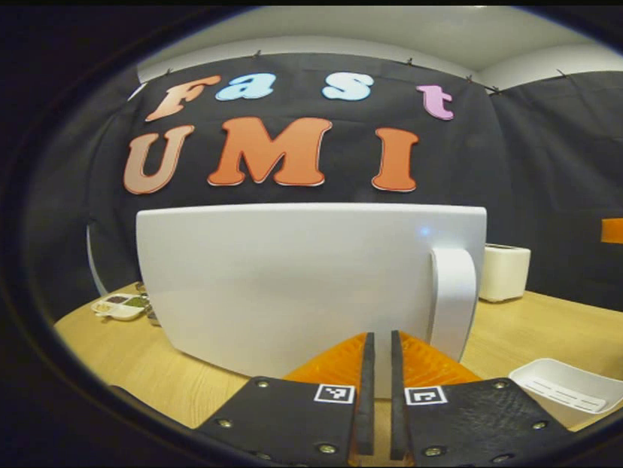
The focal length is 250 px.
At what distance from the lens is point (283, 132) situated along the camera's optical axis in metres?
0.752

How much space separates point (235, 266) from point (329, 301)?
7.0 centimetres

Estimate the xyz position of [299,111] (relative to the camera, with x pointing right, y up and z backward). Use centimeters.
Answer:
(-7.4, 48.9, -75.8)

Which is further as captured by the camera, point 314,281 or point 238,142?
point 238,142

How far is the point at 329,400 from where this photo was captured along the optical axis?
0.060 meters

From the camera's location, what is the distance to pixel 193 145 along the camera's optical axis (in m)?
0.740

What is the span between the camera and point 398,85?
0.751 m

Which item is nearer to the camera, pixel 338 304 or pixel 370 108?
pixel 338 304

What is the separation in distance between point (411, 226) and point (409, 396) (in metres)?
0.100

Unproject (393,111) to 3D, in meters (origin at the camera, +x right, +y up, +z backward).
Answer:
(0.266, 0.518, -0.747)

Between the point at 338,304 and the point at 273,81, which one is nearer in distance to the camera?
the point at 338,304

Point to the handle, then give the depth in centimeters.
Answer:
(455, 297), 10.7 centimeters

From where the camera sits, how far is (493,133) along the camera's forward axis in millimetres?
771

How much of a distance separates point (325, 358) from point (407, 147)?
0.842m

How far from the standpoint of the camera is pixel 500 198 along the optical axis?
2.627 ft

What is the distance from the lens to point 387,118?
2.452ft

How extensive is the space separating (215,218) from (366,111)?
800 mm

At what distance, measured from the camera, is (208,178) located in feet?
2.489
